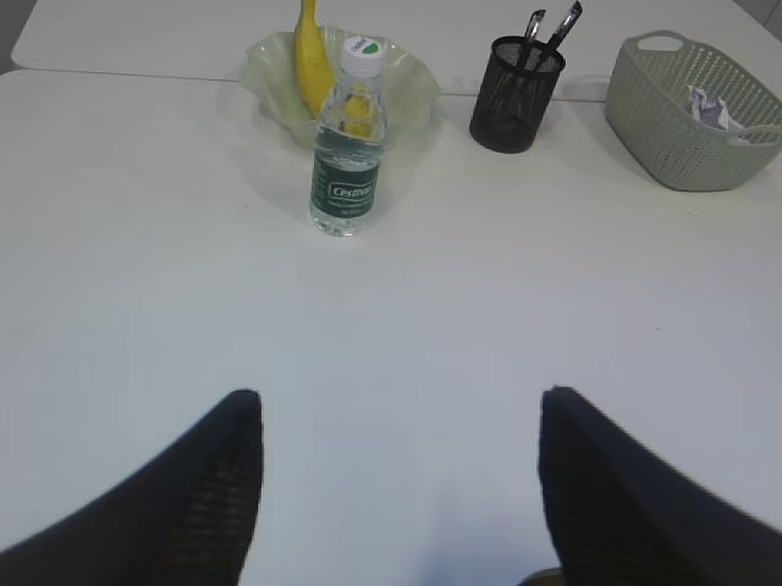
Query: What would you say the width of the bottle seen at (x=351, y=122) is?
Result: 5.7 cm
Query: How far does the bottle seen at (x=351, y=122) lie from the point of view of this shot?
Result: 48.0 cm
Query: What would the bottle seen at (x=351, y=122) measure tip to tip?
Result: 17.5 cm
